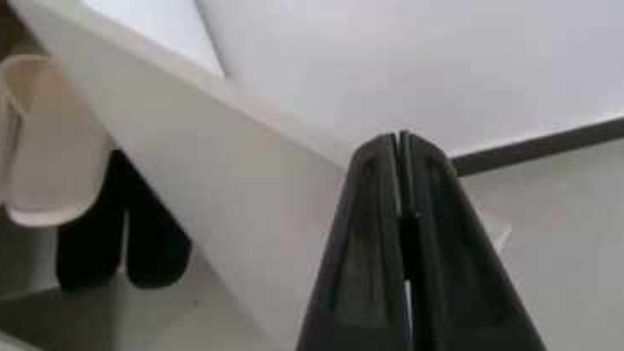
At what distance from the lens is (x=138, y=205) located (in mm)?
742

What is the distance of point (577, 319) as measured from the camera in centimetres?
94.3

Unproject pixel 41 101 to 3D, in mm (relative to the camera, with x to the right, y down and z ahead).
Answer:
(-246, -68, 530)

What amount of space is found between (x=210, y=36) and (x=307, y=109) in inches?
8.29

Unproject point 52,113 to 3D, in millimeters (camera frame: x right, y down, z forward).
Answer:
(-233, -56, 523)

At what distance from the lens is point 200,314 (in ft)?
2.95

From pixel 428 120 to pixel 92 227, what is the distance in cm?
55.7

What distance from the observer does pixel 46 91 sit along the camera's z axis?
53.3cm

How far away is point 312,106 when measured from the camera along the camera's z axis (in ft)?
2.93

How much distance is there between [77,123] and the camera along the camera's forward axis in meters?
0.51

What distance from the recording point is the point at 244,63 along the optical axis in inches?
31.39

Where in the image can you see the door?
(208, 201)

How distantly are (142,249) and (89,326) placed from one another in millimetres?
300

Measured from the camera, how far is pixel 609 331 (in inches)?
36.43
